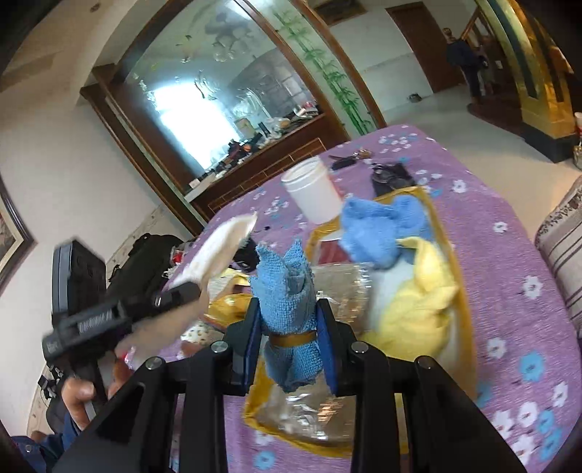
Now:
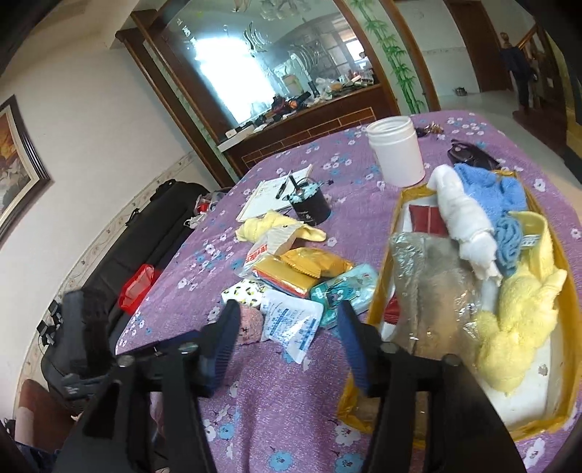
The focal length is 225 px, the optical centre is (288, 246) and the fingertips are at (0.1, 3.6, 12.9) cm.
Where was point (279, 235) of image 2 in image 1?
[217, 285]
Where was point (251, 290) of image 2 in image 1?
[200, 332]
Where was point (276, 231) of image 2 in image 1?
[215, 282]
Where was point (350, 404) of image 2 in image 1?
[253, 410]
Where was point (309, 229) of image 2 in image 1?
[243, 276]
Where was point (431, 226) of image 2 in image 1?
[333, 260]
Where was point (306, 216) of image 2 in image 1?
[243, 265]
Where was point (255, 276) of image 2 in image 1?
[202, 321]
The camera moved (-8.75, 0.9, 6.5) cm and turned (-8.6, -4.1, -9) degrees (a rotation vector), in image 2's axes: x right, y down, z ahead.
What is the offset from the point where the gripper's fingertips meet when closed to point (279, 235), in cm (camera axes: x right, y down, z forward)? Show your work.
In image 1: (217, 285)
Lens distortion: too large to triangulate
Depth ≈ 32.2 cm
Right of the camera = (x - centre x) * depth / focal length = (279 - 288) * 32.2 / 225 = -1.3 cm
Down from the camera = (y - centre y) * depth / focal length = (235 - 246) * 32.2 / 225 = -1.6 cm
Offset = (right, down, depth) - fingertips = (-1.3, -1.6, 32.2) - (0.1, 3.6, 12.9) = (-1.4, -5.2, 19.3) cm
Between the fingers? no
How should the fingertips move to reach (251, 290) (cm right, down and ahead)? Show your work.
In image 1: (200, 332)
Lens distortion: too large to triangulate
Depth ≈ 29.4 cm
Right of the camera ≈ -5.0 cm
Down from the camera ≈ 6.0 cm
Offset = (right, down, depth) - fingertips = (-5.0, 6.0, 29.4) - (0.1, 3.6, 12.9) = (-5.1, 2.4, 16.5) cm
Between the fingers? no
